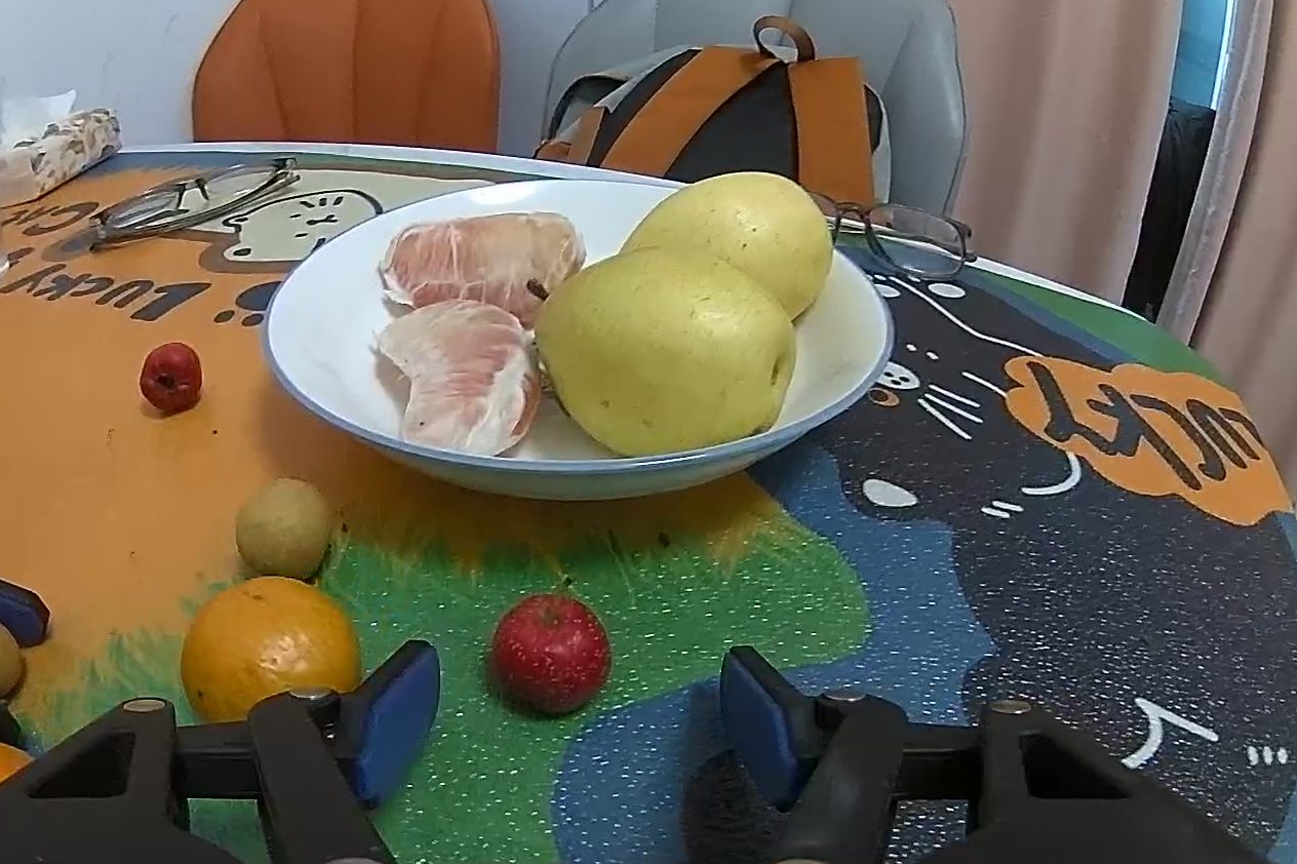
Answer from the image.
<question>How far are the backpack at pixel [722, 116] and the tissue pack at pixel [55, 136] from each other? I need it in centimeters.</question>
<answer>62.5 cm.</answer>
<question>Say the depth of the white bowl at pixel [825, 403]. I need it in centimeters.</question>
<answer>19.3 cm.</answer>
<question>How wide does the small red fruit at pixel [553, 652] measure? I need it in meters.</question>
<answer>0.026 m.</answer>
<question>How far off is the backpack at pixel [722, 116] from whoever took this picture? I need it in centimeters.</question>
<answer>64.9 cm.</answer>
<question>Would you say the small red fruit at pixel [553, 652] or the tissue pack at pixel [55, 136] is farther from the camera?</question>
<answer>The tissue pack.</answer>
